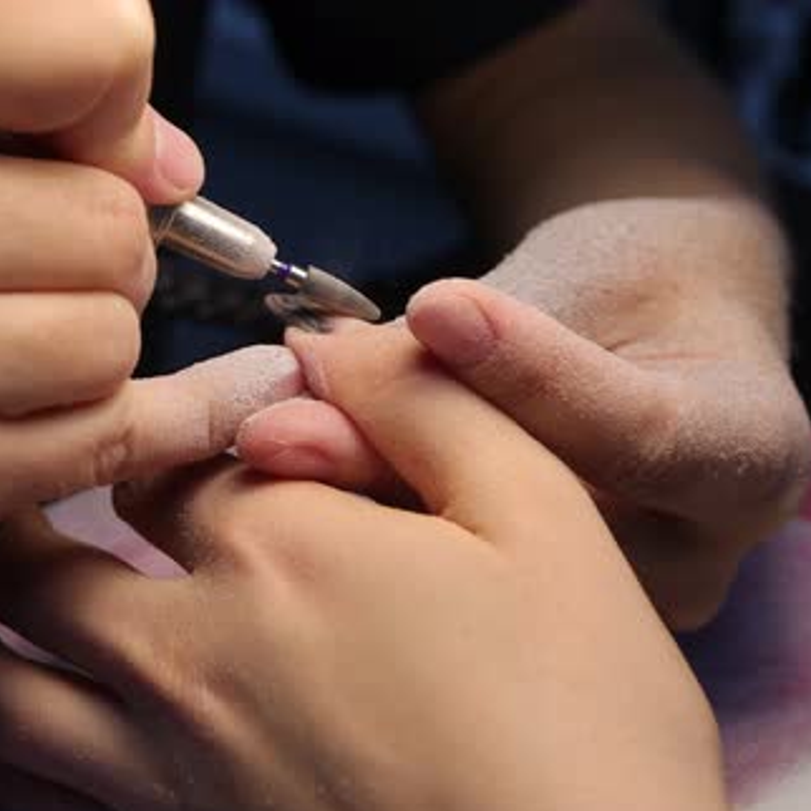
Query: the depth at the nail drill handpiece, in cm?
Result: 38.0 centimetres
